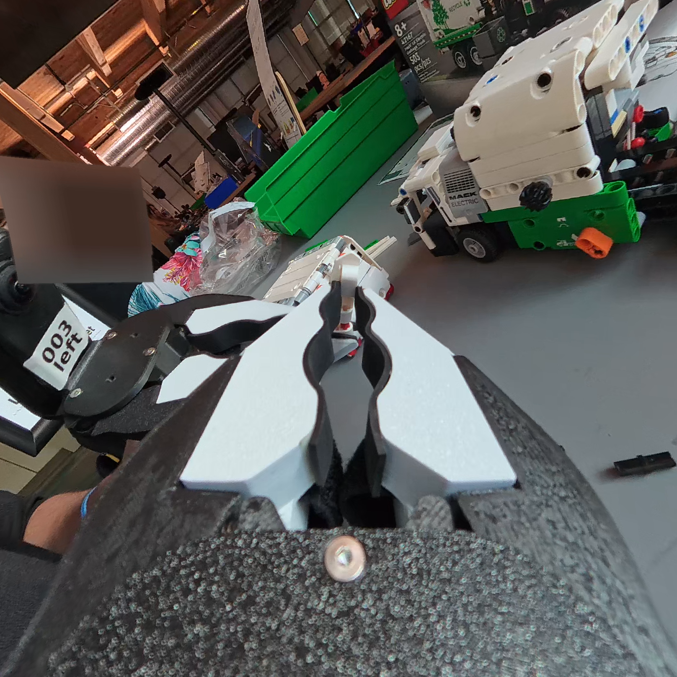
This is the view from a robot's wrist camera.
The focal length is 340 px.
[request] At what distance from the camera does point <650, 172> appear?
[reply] Roughly 5.7 inches
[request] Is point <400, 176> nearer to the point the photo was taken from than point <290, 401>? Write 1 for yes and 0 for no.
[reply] 0
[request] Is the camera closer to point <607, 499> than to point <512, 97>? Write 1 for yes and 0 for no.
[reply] 1
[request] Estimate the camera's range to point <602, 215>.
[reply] Roughly 5.9 inches
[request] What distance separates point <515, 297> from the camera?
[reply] Roughly 7.7 inches
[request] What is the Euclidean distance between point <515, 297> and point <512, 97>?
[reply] Roughly 4.0 inches
